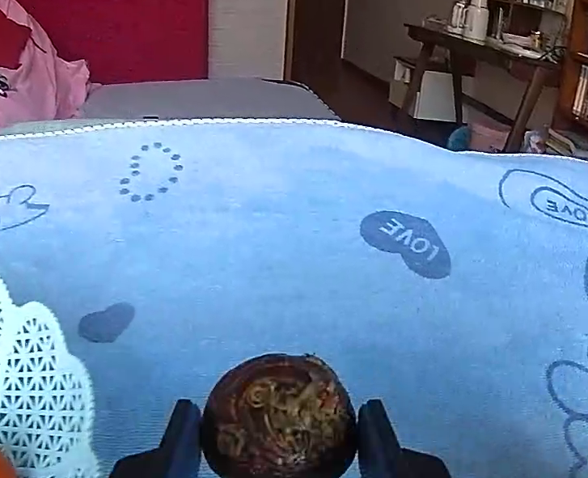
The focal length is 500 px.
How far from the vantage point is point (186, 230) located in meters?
0.34

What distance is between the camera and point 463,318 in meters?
0.29

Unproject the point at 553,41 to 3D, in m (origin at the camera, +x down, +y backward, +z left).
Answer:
(-1.032, -2.148, -1.314)

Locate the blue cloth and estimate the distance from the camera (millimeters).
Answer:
(281, 247), 332 millimeters

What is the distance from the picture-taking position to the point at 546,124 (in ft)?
6.77

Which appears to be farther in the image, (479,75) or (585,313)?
(479,75)

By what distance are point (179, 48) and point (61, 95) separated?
1.52m

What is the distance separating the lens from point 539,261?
1.153ft

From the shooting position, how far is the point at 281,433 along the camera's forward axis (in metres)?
0.11

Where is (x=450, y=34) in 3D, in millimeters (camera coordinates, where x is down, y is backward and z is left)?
(-1142, -2495, -858)

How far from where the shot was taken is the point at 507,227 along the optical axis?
390mm

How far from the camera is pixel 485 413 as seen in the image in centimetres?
22.8

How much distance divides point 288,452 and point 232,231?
0.801 ft

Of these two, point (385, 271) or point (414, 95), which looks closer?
point (385, 271)

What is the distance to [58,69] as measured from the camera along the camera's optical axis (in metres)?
1.88

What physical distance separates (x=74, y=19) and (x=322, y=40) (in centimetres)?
309.4

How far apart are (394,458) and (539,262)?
312mm

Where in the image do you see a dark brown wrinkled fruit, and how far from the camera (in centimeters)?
(279, 426), 11.0 centimeters
